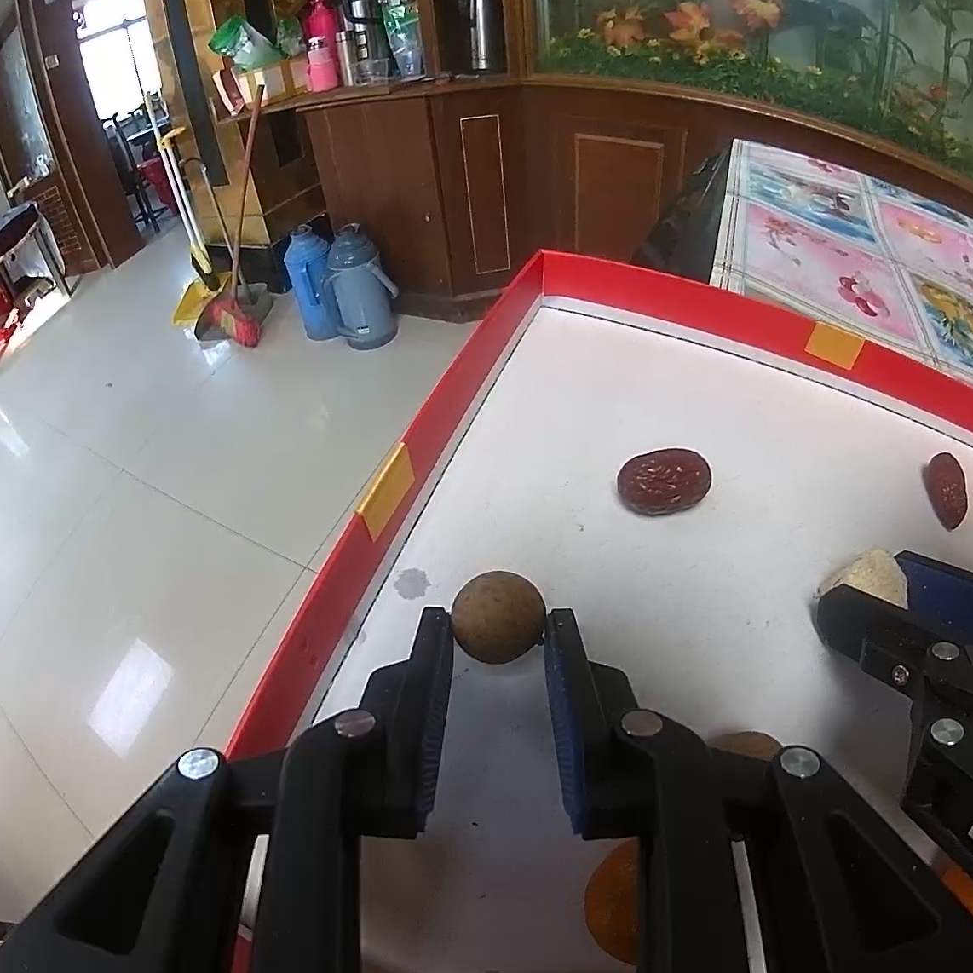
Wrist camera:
the brown round fruit grasp width (meters) = 0.021
distance the brown round fruit at (498, 617) to the red-rimmed tray at (758, 308) (meters) = 0.170
nearer to lens (the red-rimmed tray / the brown round fruit) = brown round fruit
